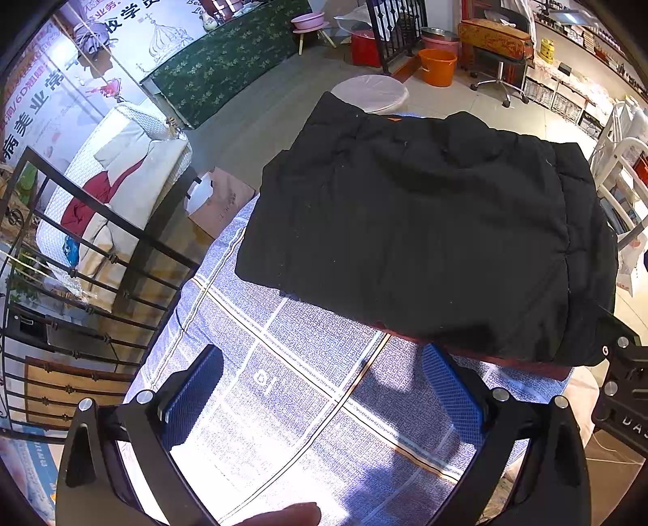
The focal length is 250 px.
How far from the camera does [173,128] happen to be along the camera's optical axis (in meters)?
1.023

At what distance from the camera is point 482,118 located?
4.137 ft

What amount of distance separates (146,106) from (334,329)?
68.73 inches

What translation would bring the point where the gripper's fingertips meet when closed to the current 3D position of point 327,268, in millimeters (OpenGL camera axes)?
(4, 38, -119)

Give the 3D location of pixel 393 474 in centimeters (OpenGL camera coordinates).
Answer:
(8.9, -26.0, -23.0)

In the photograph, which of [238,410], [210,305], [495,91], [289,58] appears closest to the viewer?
[238,410]

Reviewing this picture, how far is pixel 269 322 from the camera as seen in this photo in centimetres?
35.4

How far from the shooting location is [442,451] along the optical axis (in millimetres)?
223

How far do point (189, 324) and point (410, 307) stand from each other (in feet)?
1.251

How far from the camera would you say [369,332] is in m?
0.305

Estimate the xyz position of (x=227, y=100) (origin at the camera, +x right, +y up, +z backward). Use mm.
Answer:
(-895, 1592, -1779)

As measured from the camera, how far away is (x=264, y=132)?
141.5cm

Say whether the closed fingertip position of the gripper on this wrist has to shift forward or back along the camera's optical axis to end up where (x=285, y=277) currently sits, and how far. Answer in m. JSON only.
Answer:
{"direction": "forward", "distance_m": 0.140}

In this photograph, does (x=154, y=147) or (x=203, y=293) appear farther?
(x=154, y=147)

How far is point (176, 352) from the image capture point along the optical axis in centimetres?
39.2

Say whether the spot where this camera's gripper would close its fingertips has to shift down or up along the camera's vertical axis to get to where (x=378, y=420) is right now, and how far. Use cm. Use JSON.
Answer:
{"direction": "down", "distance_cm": 15.0}

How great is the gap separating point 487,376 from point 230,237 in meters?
0.473

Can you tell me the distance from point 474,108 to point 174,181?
2070 millimetres

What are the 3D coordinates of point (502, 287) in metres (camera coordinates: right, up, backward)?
(0.165, -0.014, -0.187)

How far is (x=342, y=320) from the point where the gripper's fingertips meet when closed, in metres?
0.194

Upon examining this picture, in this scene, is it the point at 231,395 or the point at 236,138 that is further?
the point at 236,138

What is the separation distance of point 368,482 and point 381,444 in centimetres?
6.4

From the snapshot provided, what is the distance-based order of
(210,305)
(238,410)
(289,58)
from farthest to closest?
(289,58) > (210,305) > (238,410)

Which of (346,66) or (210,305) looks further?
(346,66)

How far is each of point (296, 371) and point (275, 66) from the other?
277.4cm

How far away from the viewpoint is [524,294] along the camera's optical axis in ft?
0.582

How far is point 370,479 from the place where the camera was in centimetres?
23.6
